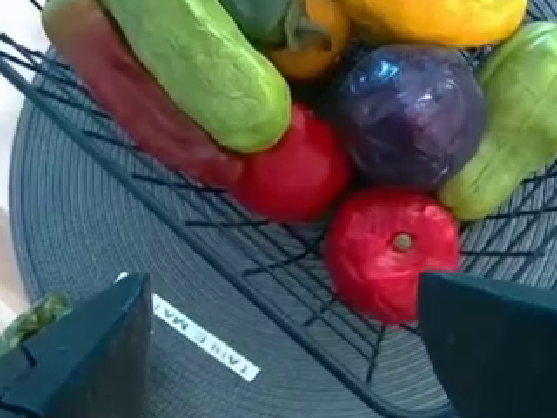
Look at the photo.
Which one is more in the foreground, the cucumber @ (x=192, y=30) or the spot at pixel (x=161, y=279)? The cucumber @ (x=192, y=30).
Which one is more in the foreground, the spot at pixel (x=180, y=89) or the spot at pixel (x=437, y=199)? The spot at pixel (x=180, y=89).
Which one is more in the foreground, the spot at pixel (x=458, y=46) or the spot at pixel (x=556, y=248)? The spot at pixel (x=458, y=46).
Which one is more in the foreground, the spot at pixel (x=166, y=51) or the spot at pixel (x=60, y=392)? The spot at pixel (x=60, y=392).
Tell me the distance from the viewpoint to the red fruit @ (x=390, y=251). 0.263 m.
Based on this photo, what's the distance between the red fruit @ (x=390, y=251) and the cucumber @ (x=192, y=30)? 0.132 m.
